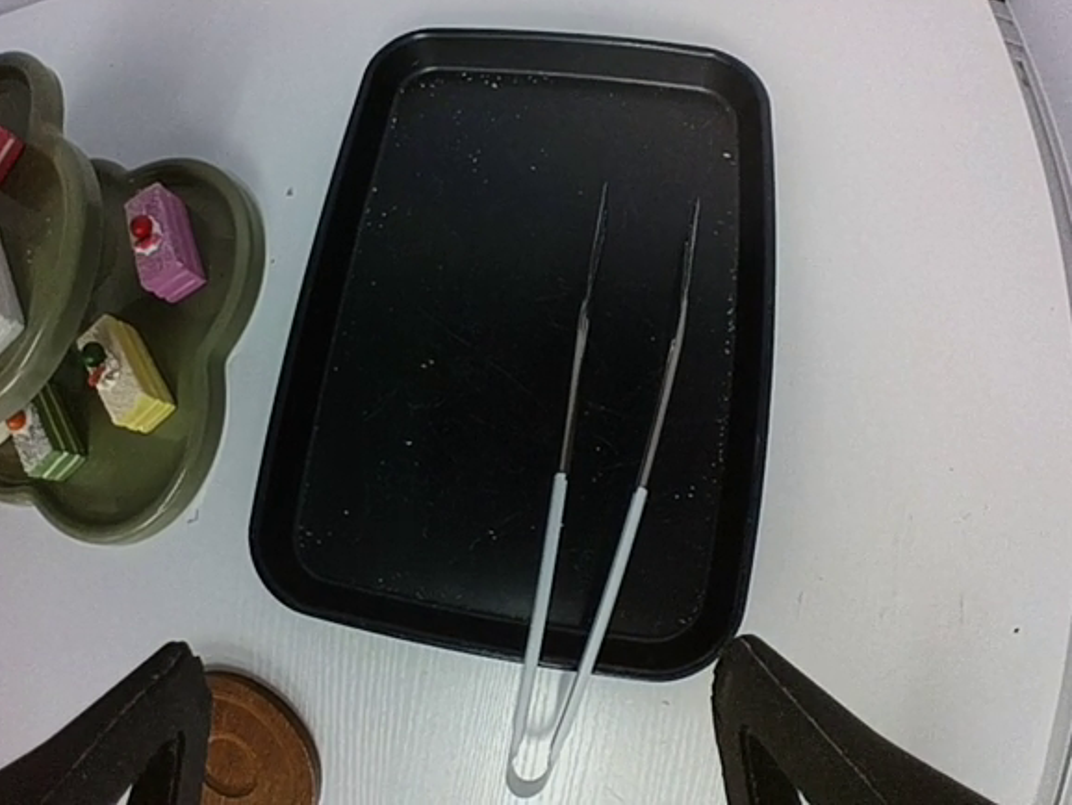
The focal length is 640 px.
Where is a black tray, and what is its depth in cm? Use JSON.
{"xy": [418, 414], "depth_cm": 32.6}
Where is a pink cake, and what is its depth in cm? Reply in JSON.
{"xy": [171, 275], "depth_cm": 33.8}
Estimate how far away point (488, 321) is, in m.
0.332
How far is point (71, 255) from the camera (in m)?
0.219
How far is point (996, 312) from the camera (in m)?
0.286
